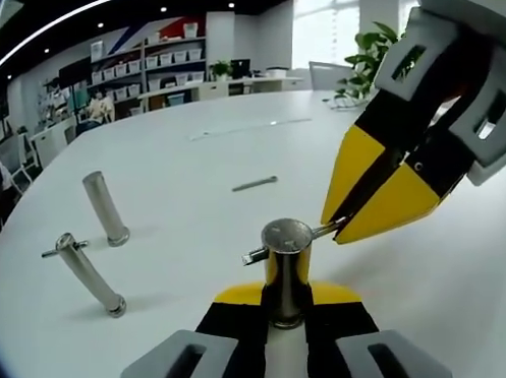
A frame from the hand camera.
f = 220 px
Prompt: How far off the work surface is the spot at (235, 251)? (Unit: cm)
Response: Its height is 0.0cm.

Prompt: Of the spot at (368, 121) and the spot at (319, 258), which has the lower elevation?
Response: The spot at (319, 258) is lower.

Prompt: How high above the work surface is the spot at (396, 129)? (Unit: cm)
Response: It's 10.2cm up.

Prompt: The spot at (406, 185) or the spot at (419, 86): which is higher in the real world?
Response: The spot at (419, 86) is higher.

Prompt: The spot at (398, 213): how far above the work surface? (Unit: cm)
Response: It's 7.5cm up.

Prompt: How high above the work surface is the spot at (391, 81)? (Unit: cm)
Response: Its height is 12.2cm.

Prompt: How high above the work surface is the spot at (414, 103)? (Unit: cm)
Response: Its height is 11.4cm.

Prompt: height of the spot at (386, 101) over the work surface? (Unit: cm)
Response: Its height is 11.2cm.

